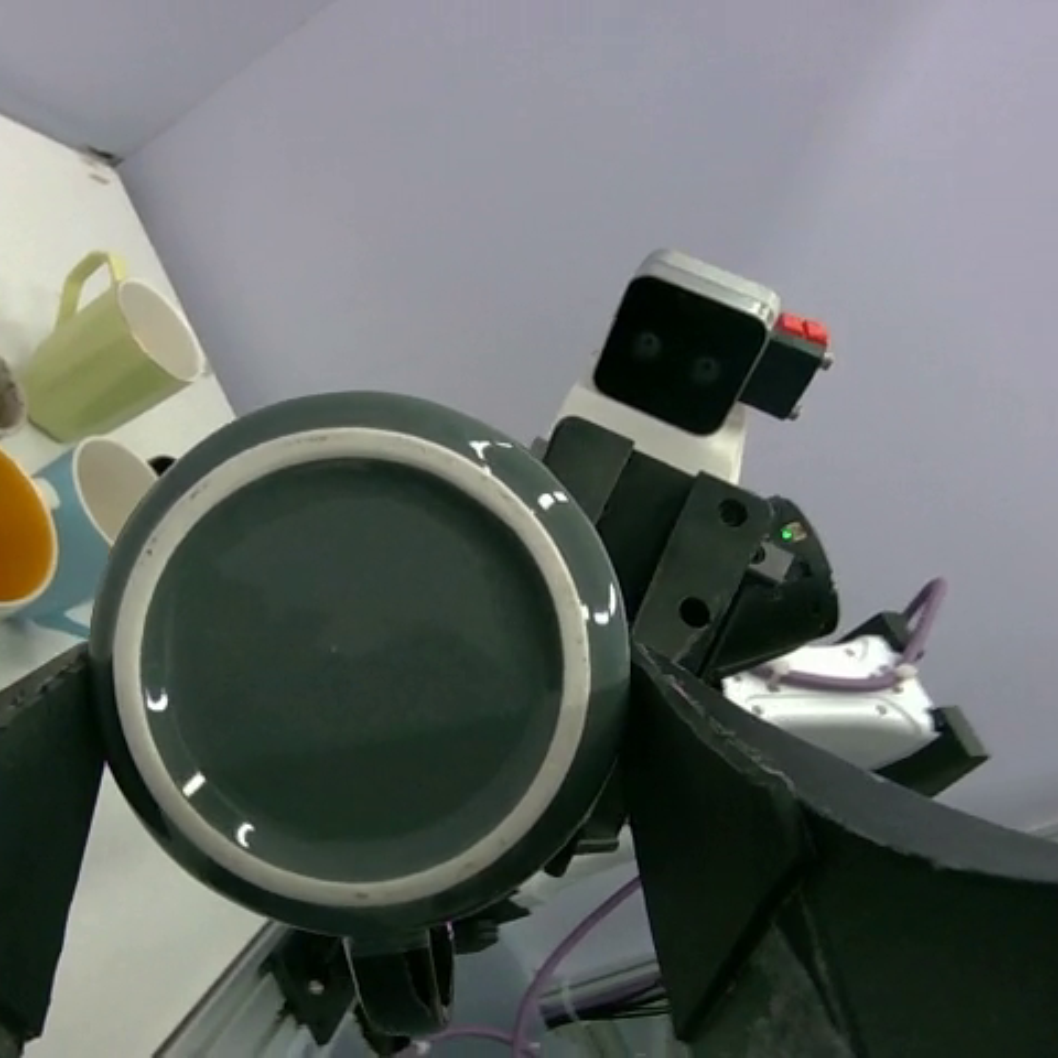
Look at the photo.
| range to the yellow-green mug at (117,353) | 22.4 in |
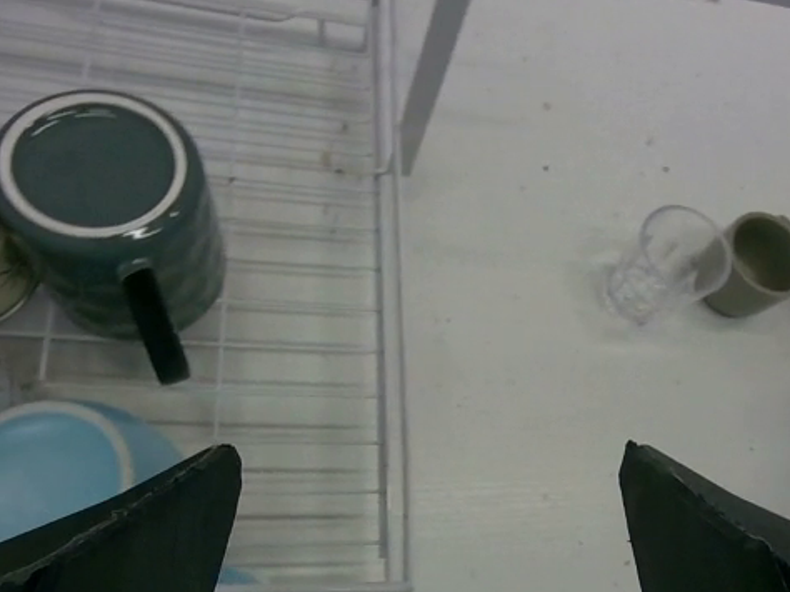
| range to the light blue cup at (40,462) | 8.5 in |
